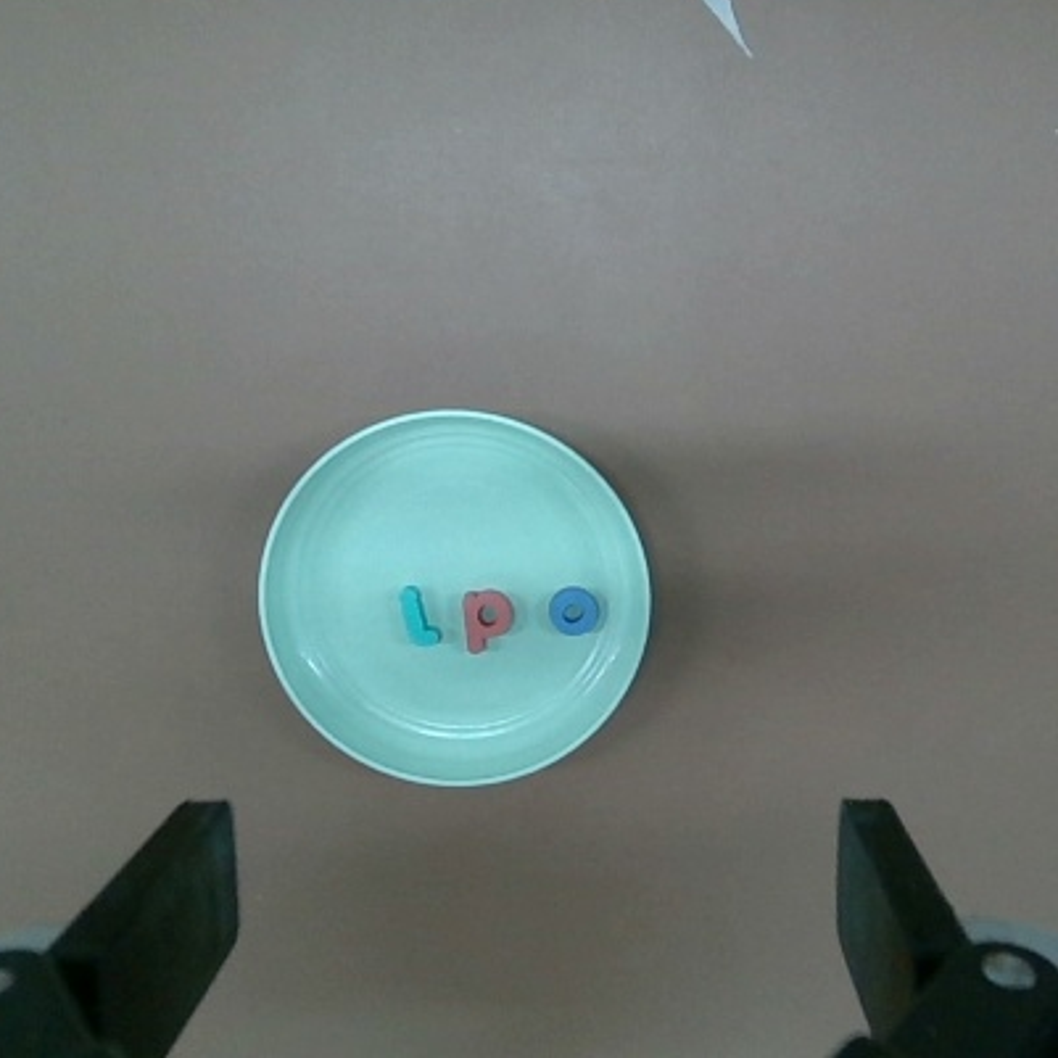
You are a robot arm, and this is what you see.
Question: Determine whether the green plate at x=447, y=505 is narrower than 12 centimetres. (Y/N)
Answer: N

